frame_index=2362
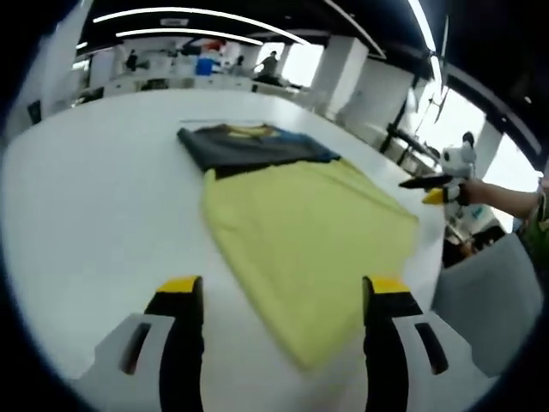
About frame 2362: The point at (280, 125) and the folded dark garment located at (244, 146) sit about 244 millimetres from each other.
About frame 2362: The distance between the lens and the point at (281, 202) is 235 millimetres.
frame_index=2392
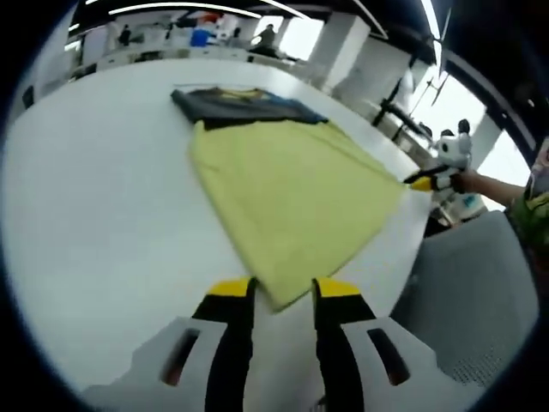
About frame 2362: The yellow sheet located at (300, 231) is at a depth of 206 millimetres.
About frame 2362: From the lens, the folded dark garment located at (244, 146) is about 322 millimetres away.
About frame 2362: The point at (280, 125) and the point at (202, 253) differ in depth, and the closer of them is the point at (202, 253).
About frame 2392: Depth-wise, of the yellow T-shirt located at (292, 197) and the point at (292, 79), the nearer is the yellow T-shirt located at (292, 197).
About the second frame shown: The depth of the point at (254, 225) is 160 millimetres.
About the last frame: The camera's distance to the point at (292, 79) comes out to 825 millimetres.
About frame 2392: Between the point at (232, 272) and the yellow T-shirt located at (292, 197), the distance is 106 millimetres.
